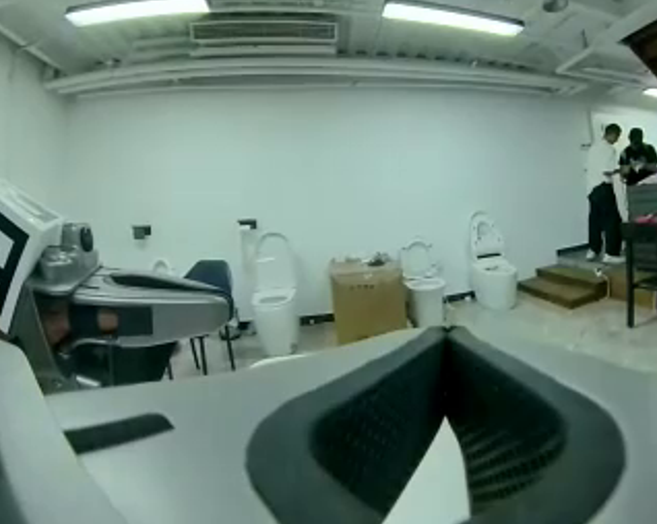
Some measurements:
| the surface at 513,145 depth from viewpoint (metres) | 2.96 |
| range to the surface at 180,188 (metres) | 3.22 |
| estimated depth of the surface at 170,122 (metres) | 3.11 |
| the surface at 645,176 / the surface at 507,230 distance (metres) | 1.68 |
